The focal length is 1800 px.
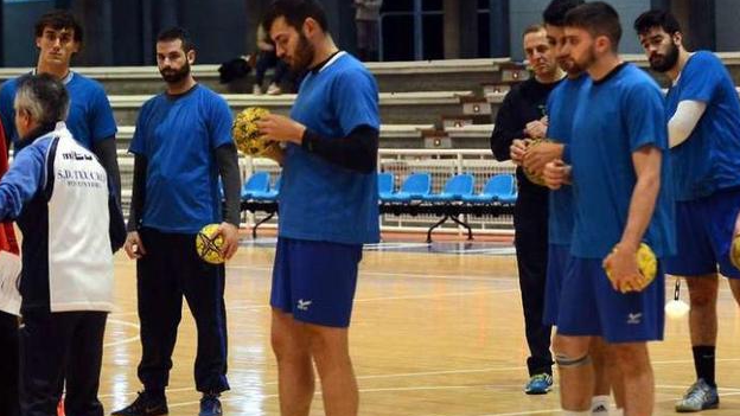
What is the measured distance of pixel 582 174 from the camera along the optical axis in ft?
24.2

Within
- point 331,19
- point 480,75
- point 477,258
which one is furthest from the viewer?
point 331,19

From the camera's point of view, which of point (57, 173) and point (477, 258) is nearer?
point (57, 173)

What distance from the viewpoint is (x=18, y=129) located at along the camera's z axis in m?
7.43

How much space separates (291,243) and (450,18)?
23690mm

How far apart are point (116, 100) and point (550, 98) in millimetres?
22664

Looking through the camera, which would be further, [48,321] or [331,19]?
[331,19]

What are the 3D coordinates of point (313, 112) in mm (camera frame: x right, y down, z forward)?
(-233, -397, 7463)

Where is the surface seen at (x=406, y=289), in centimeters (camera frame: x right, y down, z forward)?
(35, 80, 1757)

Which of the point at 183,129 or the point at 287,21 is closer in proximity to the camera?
the point at 287,21

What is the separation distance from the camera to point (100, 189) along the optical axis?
7.29 m

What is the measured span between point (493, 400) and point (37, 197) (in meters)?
3.98

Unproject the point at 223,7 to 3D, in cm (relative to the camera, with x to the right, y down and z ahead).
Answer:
(-315, -432, 3891)

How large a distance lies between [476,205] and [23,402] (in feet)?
52.5

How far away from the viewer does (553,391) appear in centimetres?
1065

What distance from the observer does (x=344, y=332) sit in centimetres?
747

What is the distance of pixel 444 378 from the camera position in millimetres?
11366

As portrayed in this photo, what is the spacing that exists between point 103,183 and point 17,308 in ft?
2.10

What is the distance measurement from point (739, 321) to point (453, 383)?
4.04m

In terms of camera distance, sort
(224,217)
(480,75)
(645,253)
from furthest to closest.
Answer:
(480,75) → (224,217) → (645,253)

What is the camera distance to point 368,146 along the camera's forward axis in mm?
7271

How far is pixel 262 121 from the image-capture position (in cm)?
741

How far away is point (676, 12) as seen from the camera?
2817 cm
